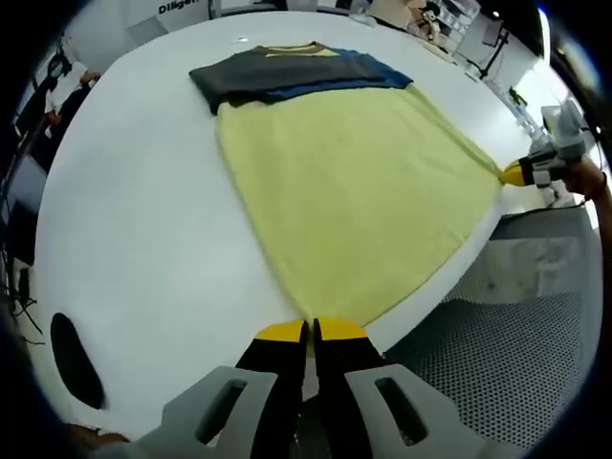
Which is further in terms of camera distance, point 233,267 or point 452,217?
point 452,217

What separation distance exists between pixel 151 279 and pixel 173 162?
10.8 centimetres

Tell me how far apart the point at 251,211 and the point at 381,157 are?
134 mm

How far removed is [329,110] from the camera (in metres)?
0.201

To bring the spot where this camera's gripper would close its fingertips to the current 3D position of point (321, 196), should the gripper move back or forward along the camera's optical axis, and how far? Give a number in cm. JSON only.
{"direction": "forward", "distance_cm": 3.2}

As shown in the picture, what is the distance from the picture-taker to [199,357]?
0.102 metres

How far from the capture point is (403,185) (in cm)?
17.6

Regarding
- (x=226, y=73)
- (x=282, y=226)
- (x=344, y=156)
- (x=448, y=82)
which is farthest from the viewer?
(x=448, y=82)

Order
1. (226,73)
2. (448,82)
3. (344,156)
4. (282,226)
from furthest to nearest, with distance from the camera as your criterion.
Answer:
(448,82) → (226,73) → (344,156) → (282,226)

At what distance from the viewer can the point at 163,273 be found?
0.118m

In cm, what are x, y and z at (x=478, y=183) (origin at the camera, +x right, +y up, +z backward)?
(24.2, 6.7, -21.1)

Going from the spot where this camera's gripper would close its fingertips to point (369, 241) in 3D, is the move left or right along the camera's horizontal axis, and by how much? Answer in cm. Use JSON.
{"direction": "right", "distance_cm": 4.6}

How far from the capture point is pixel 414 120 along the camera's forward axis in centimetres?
23.0

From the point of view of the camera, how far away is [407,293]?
140 mm

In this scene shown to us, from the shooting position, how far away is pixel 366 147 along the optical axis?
18.7 centimetres

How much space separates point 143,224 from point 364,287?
0.595ft

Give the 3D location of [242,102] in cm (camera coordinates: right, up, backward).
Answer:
(-7.6, 14.1, -18.5)

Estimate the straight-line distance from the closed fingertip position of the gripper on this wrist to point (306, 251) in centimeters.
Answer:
3.8

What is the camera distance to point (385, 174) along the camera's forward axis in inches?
6.98

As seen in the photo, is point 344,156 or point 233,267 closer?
point 233,267

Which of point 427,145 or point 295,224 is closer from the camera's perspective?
point 295,224

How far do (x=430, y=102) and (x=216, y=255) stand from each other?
400mm

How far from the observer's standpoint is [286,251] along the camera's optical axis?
0.138 metres

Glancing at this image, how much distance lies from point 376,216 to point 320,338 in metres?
0.105

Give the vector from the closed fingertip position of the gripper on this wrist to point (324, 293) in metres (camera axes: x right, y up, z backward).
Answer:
(0.012, 0.009, -0.004)

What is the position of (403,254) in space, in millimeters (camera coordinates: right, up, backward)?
(74, -20, -149)

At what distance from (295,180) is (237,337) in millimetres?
123
